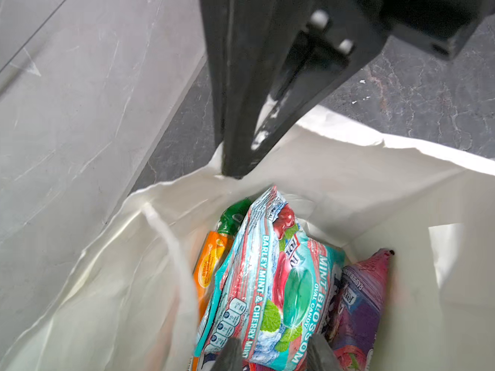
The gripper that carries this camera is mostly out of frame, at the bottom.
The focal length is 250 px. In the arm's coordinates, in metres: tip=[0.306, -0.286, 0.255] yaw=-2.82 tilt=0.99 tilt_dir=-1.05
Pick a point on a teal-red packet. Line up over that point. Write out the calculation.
Teal-red packet: at (265, 289)
Spot straight below the gripper: (331, 353)
Error right in the image ≈ -0.033 m
Error up in the image ≈ 0.043 m
Image right, in the arm's axes = (cos(yaw), sin(yaw)) = (cos(-2.82), sin(-2.82)) = (-0.949, -0.316)
Image up, in the arm's axes = (-sin(yaw), cos(yaw)) = (0.316, -0.949)
Move = error right * image right + error up * image up = -0.033 * (-0.949, -0.316) + 0.043 * (0.316, -0.949) = (0.045, -0.030) m
Goal = tip + move = (0.306, -0.286) + (0.045, -0.030) = (0.351, -0.316) m
Distance to move = sqrt(0.045^2 + (-0.030)^2) = 0.054 m
Lined up already (within 0.02 m)? 0.054 >= 0.02, so no
